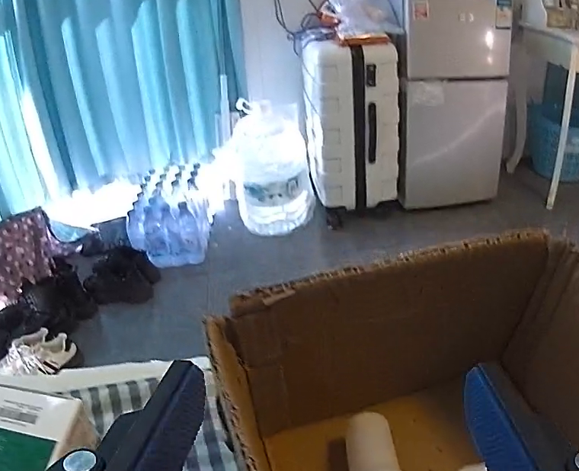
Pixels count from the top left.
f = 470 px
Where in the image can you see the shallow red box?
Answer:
This photo doesn't show any shallow red box.
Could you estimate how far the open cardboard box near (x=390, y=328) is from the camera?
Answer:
0.29 m
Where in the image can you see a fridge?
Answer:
(x=455, y=100)
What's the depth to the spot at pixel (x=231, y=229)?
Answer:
1.76 m
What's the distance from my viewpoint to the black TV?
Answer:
There isn't a black TV in this view.
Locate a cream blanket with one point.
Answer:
I can't spot any cream blanket.
